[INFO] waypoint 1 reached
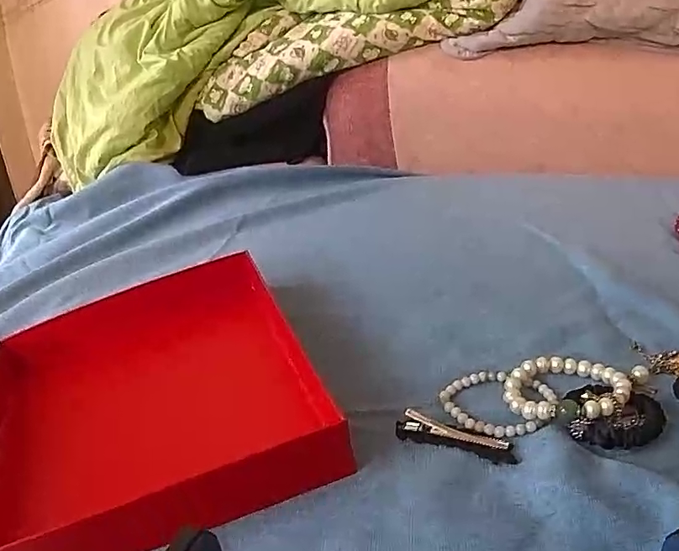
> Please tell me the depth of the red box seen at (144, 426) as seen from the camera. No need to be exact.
299 millimetres
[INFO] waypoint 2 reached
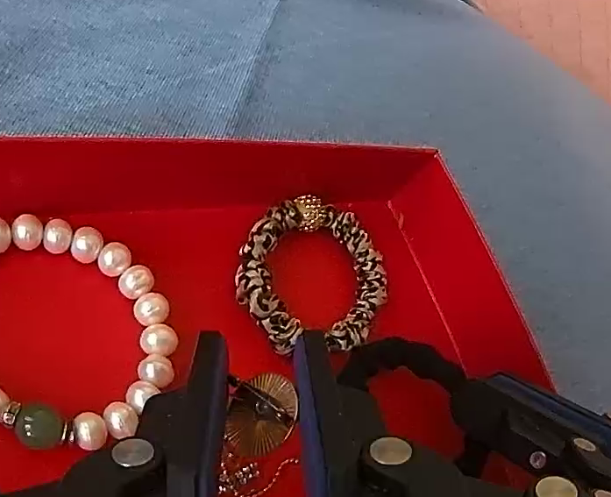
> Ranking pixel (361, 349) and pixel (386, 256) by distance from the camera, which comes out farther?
pixel (386, 256)
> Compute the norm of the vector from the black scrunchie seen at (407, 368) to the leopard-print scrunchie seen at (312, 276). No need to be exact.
46 millimetres
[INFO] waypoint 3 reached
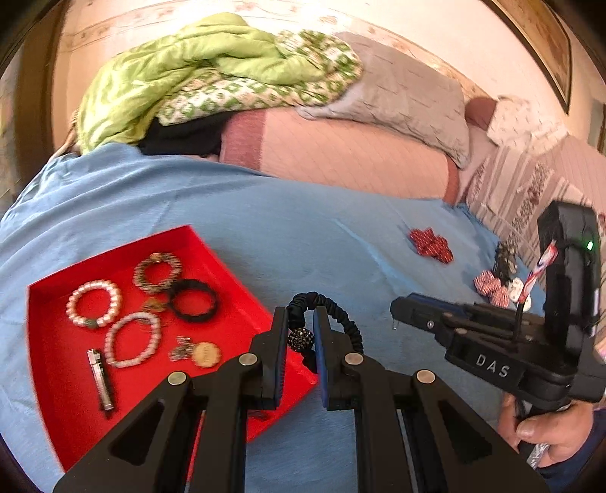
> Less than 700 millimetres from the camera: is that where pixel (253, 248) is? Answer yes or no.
yes
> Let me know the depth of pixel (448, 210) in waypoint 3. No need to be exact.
657 millimetres
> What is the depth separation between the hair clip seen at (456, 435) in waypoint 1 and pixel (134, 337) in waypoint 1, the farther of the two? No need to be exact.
148 millimetres
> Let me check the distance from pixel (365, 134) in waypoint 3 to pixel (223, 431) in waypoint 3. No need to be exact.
682 millimetres
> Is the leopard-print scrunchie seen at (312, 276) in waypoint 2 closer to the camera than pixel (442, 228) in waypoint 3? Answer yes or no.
yes
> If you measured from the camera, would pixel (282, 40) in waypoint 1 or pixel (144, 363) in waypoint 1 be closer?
pixel (144, 363) in waypoint 1
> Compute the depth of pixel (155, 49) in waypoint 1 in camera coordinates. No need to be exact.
726 millimetres
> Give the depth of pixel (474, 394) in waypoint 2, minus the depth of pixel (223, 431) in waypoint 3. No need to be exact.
110 millimetres
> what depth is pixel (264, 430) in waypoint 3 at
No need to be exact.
143 millimetres
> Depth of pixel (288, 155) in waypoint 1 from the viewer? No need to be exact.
791 millimetres
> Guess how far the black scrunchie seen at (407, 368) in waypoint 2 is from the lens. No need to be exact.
181 millimetres
